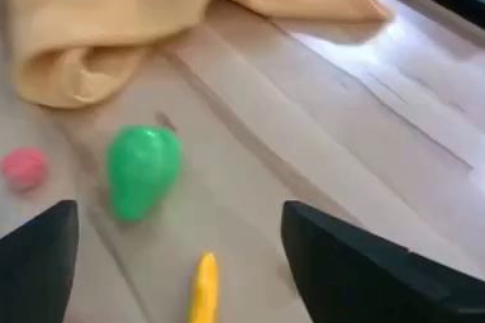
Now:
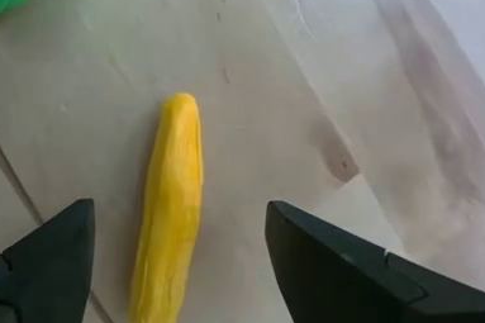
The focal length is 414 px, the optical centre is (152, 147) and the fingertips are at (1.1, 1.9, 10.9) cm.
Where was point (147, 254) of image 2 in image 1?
[189, 321]
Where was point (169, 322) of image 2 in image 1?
out of view
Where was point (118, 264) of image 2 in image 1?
out of view
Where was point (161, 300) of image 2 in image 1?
out of view
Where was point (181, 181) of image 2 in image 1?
[206, 284]
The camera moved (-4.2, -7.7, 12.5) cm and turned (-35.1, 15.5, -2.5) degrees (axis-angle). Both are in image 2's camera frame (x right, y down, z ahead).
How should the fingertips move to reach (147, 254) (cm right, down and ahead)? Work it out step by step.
In image 1: (189, 321)
Lens distortion: small
With the camera's turn undone = (189, 321) rotated by (35.1, -15.5, 2.5) degrees = (72, 55)
Shift in y = 55 - 254 = -199 px
Pixels from centre = 55 - 147 = -92 px
Depth = (focal length × move down - pixels from centre × move ahead) / shift = (414 × (-7.7) - (-92) × 12.5) / (-199) = (-3187.8 - (-1150)) / (-199) = -2037.8 / (-199) = 10.2 cm
Right of the camera = (x - centre x) × depth / focal length = (147 - 152) × 10.2 / 414 = -0.1 cm
Down from the camera = (y - centre y) × depth / focal length = (254 - 147) × 10.2 / 414 = 2.6 cm
Offset = (right, down, depth) - fingertips = (-0.1, 2.6, 10.2) - (1.1, 1.9, 10.9) = (-1.2, 0.7, -0.7) cm
If I closed now, would that point be between the fingertips? yes
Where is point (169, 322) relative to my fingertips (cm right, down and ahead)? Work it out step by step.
In image 1: out of view, so can't triangulate
Estimated depth ≈ 10.2 cm
Right of the camera = (x - centre x) × depth / focal length = (169 - 152) × 10.2 / 414 = 0.4 cm
Down from the camera = (y - centre y) × depth / focal length = (322 - 147) × 10.2 / 414 = 4.3 cm
Offset = (right, down, depth) - fingertips = (0.4, 4.3, 10.2) - (1.1, 1.9, 10.9) = (-0.7, 2.4, -0.7) cm
If I closed now, would that point be between the fingertips? no
